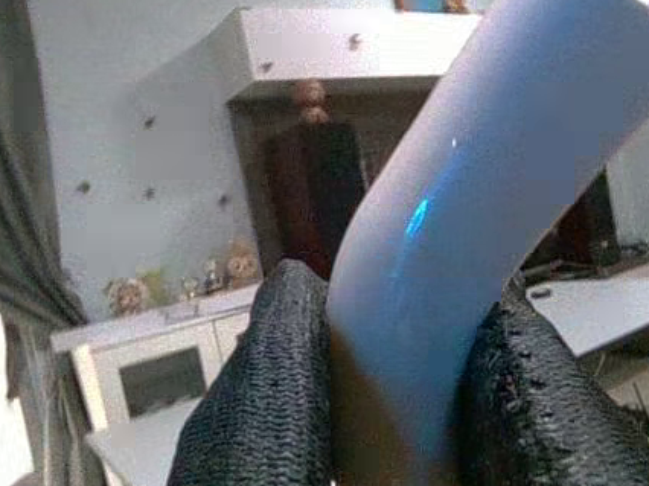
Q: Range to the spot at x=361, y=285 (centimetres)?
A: 7.7
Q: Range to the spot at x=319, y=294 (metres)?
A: 0.089
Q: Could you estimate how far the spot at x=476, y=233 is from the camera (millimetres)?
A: 72
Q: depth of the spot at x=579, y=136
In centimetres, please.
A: 7.0
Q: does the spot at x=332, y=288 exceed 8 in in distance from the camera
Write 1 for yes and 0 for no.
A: 0
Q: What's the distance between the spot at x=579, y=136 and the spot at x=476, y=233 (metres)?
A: 0.016
